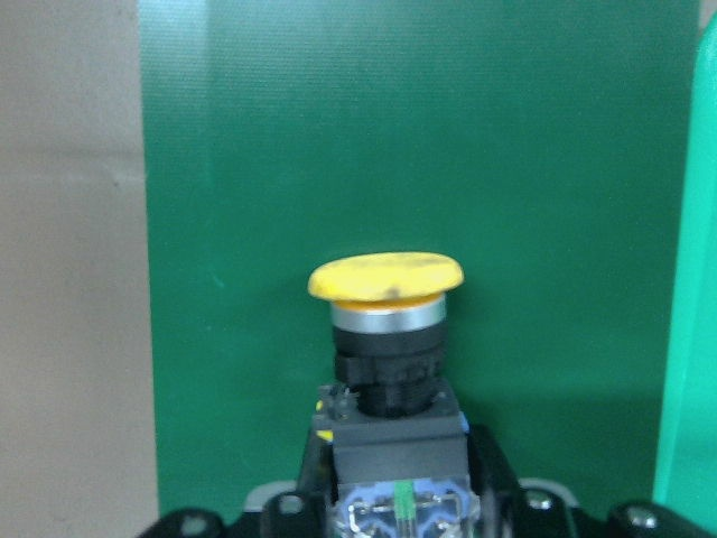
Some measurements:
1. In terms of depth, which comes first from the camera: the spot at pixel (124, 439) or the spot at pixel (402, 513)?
The spot at pixel (402, 513).
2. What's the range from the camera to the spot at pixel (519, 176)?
6.6 inches.
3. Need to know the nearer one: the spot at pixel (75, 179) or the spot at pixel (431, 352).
The spot at pixel (431, 352).
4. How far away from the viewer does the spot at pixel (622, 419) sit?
7.0 inches.
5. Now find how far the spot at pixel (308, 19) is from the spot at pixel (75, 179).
4.9 inches.
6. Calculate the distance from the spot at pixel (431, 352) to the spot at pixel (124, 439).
6.3 inches.
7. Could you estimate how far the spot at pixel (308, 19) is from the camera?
6.3 inches.
